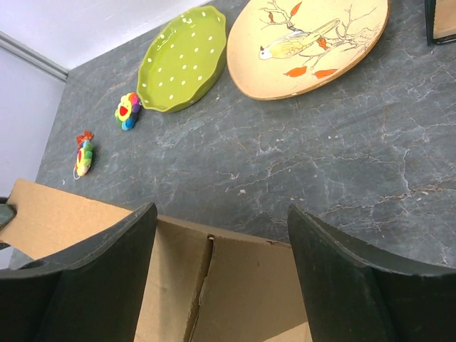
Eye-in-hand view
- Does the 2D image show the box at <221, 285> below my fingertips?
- yep
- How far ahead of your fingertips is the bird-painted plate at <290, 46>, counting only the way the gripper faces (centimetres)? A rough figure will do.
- 27 cm
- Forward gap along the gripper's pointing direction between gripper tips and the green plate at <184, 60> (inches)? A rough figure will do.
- 14 in
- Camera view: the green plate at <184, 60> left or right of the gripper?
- left
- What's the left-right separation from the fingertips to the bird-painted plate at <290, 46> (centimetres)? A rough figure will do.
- right: 8 cm
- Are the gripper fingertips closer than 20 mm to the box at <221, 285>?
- nope
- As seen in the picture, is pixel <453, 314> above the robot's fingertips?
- nope
